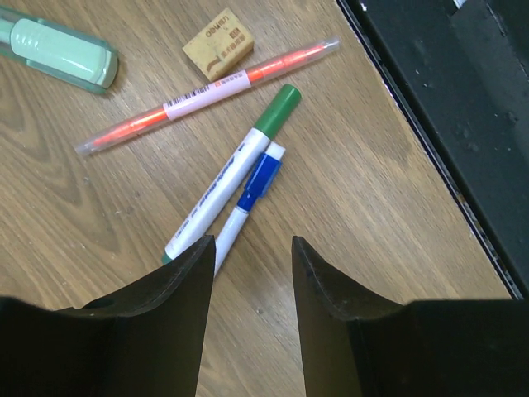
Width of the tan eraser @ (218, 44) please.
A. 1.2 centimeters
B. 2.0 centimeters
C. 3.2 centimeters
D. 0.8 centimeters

C.

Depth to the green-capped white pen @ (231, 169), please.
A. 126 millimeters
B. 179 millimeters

B.

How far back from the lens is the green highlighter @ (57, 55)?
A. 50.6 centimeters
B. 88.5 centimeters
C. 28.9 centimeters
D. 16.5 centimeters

D.

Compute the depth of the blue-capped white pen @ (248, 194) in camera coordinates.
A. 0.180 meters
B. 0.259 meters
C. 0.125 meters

A.

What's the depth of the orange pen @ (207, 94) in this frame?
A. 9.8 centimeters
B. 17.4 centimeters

B.

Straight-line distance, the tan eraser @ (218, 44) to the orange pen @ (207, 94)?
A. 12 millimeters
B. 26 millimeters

B.

